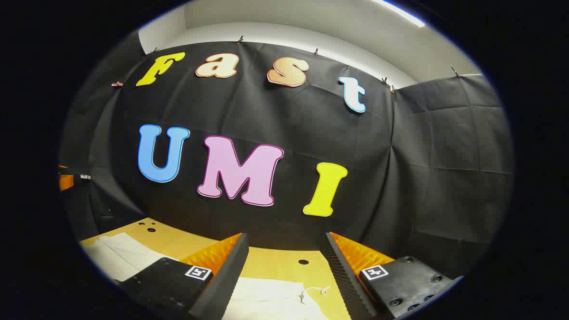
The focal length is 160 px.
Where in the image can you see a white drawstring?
[323, 291]

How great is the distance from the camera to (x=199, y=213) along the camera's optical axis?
0.644 meters

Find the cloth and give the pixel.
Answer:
[122,255]

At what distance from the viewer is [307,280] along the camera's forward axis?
0.459 metres

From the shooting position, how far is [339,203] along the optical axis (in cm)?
76.2

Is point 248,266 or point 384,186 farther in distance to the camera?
point 384,186

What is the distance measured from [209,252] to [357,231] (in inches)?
37.83

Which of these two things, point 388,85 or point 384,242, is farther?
point 388,85

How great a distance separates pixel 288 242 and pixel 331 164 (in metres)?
0.530

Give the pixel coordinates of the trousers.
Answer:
(266, 305)

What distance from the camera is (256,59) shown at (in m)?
0.709

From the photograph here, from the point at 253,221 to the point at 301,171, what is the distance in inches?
14.55

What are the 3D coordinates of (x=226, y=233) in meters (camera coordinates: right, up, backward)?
(-0.303, -0.425, -0.672)

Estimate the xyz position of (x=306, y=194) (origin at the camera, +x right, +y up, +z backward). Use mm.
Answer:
(109, -187, -727)

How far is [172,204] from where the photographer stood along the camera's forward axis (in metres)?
0.613

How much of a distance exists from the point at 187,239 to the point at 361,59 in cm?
193.8

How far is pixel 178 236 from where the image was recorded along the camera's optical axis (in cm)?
58.4

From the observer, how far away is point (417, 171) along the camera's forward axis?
2.128 ft

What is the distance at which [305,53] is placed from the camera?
0.805 metres
